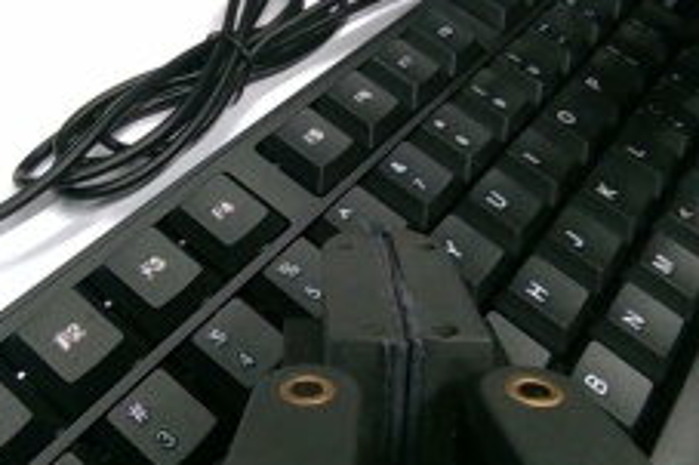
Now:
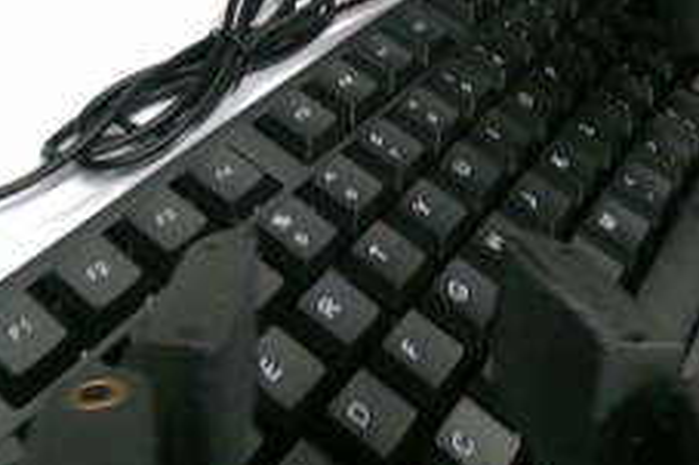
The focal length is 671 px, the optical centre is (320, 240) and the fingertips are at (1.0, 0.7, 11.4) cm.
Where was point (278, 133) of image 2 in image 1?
[286, 159]
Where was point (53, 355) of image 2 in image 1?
[15, 443]
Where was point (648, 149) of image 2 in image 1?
out of view
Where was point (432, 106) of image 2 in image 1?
[461, 125]
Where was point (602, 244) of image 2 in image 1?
[657, 291]
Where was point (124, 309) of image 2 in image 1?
[99, 383]
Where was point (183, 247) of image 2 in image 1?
[172, 303]
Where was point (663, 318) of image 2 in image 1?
out of view
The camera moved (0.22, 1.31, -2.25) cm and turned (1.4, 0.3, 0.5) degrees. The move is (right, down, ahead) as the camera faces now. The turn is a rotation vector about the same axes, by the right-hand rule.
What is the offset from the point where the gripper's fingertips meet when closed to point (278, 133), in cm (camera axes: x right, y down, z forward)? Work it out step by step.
In image 1: (286, 159)
Lens distortion: small
With the camera's turn undone = (286, 159) rotated by (-1.4, -0.3, -0.5) degrees = (282, 176)
Disparity in y = 176 - 133 = 43 px
Pixels from centre = 176 - 240 = -64 px
Depth = (focal length × move down - pixels from centre × move ahead) / disparity = (671 × 1.31 - (-64) × (-2.25)) / 43 = (879.01 - 144) / 43 = 735.01 / 43 = 17.1 cm
Right of the camera = (x - centre x) × depth / focal length = (278 - 320) × 17.1 / 671 = -1.1 cm
Down from the camera = (y - centre y) × depth / focal length = (133 - 240) × 17.1 / 671 = -2.7 cm
From the fingertips = (right, down, depth) - fingertips = (-1.1, -2.7, 17.1) - (1.0, 0.7, 11.4) = (-2.1, -3.4, 5.7) cm
Would closing now pinch that exact spot? no
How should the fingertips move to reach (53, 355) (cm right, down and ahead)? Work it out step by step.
In image 1: (15, 443)
Lens distortion: small
With the camera's turn undone = (15, 443) rotated by (-1.4, -0.3, -0.5) degrees = (10, 464)
Disparity in y = 464 - 355 = 109 px
Pixels from centre = 464 - 240 = 224 px
Depth = (focal length × move down - pixels from centre × move ahead) / disparity = (671 × 1.31 - 224 × (-2.25)) / 109 = (879.01 - (-504)) / 109 = 1383.01 / 109 = 12.7 cm
Right of the camera = (x - centre x) × depth / focal length = (53 - 320) × 12.7 / 671 = -5.1 cm
Down from the camera = (y - centre y) × depth / focal length = (355 - 240) × 12.7 / 671 = 2.2 cm
From the fingertips = (right, down, depth) - fingertips = (-5.1, 2.2, 12.7) - (1.0, 0.7, 11.4) = (-6.1, 1.5, 1.3) cm
Would closing now pinch that exact spot? no
